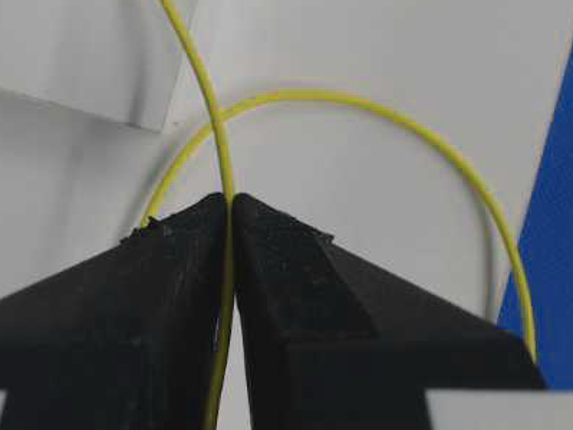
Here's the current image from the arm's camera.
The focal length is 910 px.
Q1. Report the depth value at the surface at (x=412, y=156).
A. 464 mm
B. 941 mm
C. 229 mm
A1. C

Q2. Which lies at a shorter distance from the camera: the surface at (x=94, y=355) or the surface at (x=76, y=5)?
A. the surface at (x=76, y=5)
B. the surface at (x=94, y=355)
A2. B

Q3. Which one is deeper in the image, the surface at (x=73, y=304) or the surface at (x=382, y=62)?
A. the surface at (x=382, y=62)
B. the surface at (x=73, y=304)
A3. A

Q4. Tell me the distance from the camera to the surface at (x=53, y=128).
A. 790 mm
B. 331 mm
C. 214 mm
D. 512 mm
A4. C

